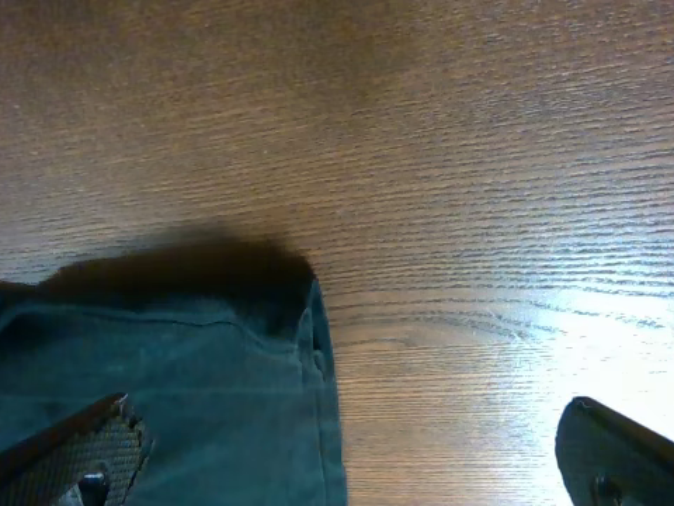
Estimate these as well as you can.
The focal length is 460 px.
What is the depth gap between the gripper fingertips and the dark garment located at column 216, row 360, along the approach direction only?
Around 97 millimetres

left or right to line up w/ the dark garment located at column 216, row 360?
Left

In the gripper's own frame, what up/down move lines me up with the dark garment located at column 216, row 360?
Down 61 millimetres

